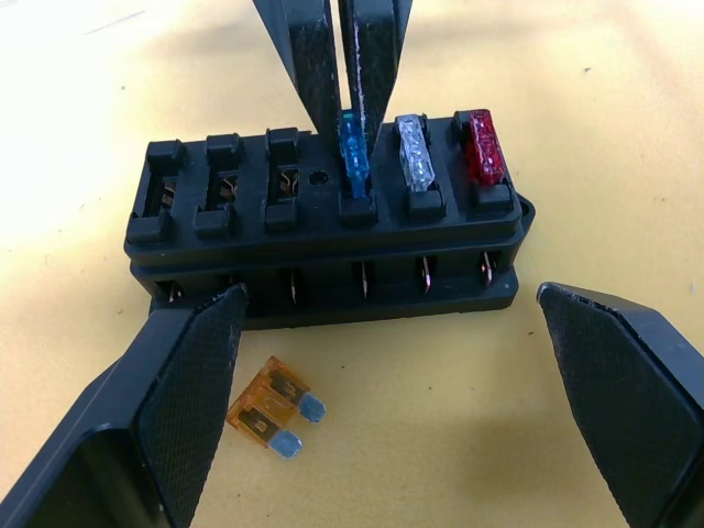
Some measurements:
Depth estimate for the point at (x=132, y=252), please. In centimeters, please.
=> 10
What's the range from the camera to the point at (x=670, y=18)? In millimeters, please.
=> 168
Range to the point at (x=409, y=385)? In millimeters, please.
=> 106
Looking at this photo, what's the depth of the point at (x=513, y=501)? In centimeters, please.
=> 9
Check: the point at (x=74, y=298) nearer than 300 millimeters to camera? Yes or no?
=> Yes.
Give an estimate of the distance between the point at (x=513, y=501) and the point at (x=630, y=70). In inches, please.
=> 6
